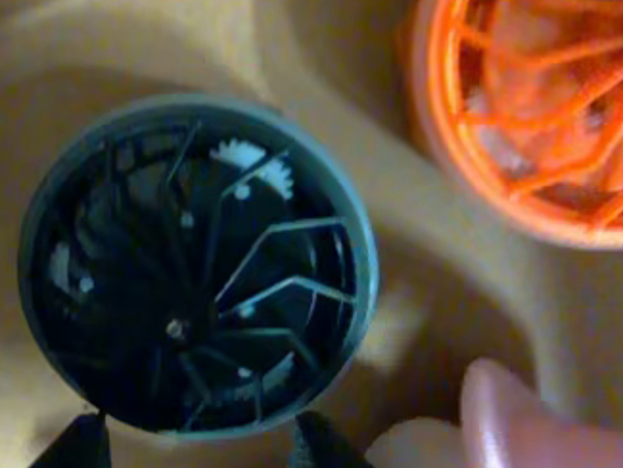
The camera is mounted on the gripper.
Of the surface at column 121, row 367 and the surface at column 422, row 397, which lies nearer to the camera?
The surface at column 121, row 367, I think.
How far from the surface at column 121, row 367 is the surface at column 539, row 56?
7.2 centimetres or so.
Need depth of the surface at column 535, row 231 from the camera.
It's 9.0 centimetres away.
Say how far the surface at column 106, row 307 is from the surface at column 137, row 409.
Roughly 1.7 centimetres.
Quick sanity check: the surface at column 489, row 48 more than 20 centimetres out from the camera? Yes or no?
no
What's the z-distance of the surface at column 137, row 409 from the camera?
It's about 9.5 centimetres away.
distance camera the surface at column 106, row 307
Around 9.3 centimetres.
